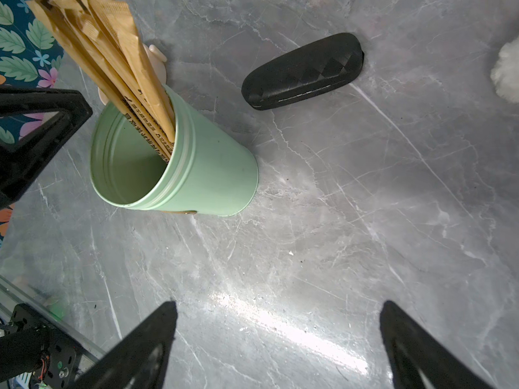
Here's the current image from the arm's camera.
gripper tip distance to the container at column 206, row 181 (cm): 14.7
